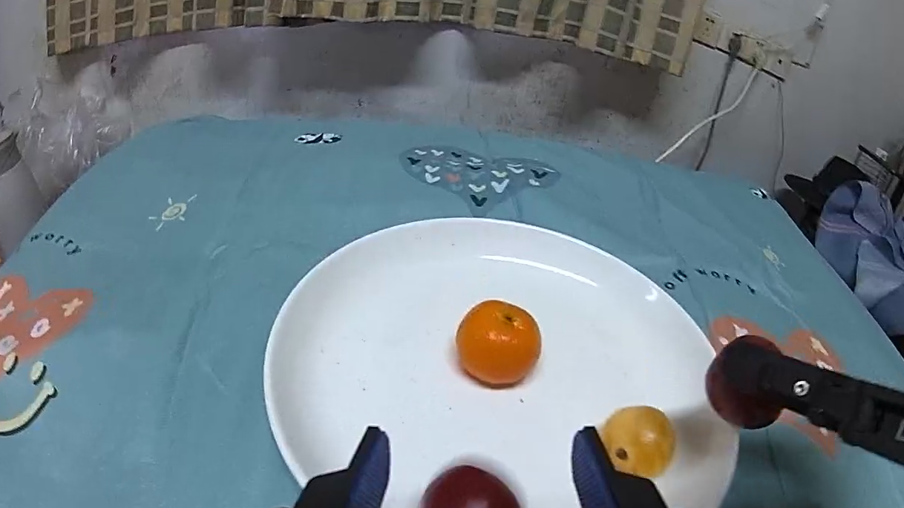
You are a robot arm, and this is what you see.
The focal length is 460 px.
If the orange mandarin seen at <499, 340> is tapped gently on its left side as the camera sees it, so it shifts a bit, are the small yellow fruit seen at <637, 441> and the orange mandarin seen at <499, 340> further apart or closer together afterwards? closer together
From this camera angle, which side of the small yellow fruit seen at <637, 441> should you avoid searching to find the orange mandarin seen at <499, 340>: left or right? right
